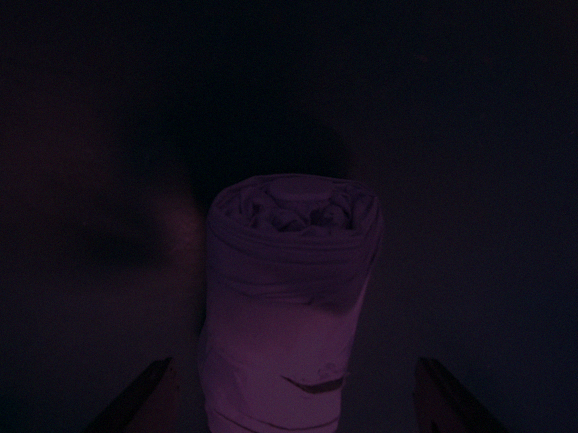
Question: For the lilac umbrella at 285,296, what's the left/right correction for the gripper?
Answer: left: 3 millimeters

